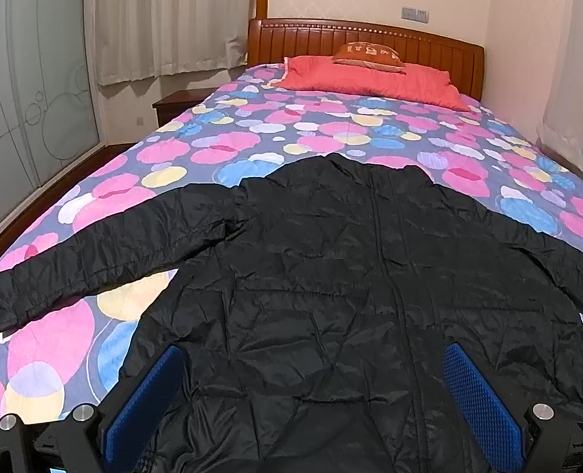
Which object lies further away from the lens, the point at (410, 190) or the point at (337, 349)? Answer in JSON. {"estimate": "point at (410, 190)"}
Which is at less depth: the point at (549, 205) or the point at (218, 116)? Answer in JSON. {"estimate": "point at (549, 205)"}
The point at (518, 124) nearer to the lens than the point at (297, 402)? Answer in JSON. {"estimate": false}
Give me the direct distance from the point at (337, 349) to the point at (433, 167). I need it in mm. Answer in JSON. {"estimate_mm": 565}
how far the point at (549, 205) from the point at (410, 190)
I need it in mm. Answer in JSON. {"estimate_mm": 398}
